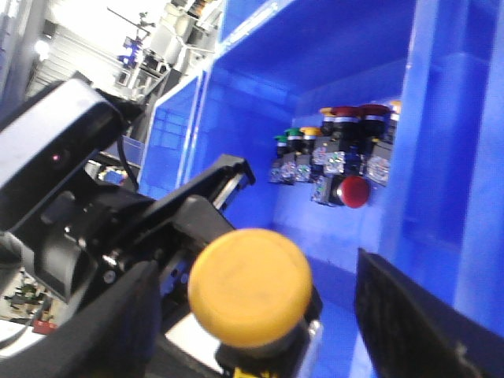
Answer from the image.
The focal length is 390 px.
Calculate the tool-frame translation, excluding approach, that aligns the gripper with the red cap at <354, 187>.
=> right by 117 mm, down by 96 mm
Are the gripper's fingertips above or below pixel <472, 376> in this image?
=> above
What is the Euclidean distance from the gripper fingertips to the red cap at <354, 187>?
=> ~359 mm
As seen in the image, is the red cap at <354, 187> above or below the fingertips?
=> above
